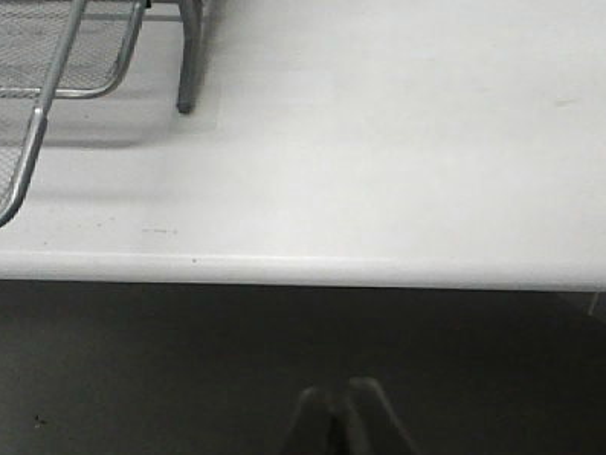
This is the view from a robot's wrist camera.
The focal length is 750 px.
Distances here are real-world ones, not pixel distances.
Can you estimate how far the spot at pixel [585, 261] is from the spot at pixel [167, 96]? 0.284m.
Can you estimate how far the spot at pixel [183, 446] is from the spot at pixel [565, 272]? 0.864m.
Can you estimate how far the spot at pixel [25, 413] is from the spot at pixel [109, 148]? 0.861m.
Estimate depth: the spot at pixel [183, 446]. 1.151m.
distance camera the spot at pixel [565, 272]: 0.413m.
